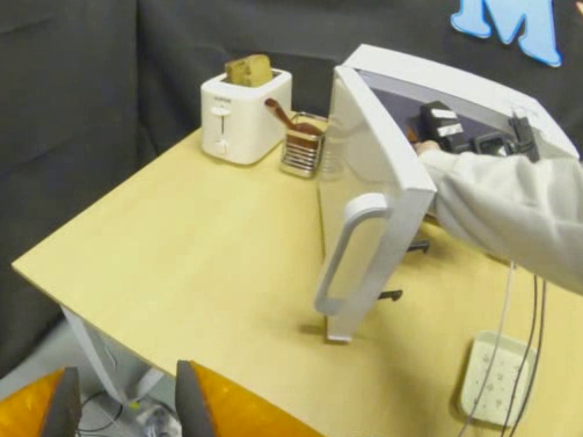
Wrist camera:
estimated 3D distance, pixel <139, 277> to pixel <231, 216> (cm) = 20
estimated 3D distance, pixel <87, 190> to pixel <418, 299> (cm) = 90
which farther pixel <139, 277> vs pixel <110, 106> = pixel <110, 106>
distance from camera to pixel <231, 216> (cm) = 62
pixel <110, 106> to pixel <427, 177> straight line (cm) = 91
